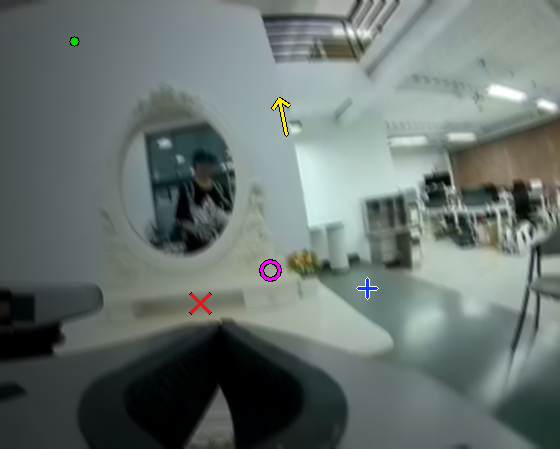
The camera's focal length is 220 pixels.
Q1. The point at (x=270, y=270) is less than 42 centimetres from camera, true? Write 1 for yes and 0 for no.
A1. 0

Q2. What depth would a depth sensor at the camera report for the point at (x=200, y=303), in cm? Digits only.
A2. 71.2

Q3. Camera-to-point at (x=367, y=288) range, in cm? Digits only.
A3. 273.7

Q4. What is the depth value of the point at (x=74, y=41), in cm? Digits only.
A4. 52.3

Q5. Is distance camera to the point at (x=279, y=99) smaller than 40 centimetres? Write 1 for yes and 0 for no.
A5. 0

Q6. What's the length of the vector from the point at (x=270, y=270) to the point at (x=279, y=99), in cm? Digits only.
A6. 66.9

